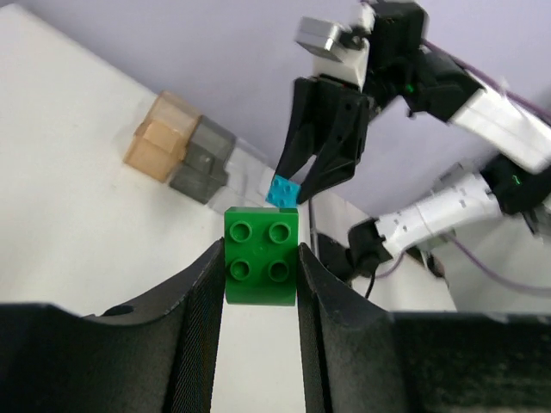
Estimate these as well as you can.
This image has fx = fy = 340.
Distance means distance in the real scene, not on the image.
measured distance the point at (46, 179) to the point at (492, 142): 598 mm
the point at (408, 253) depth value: 1041 mm
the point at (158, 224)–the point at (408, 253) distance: 802 mm
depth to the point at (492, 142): 454 mm
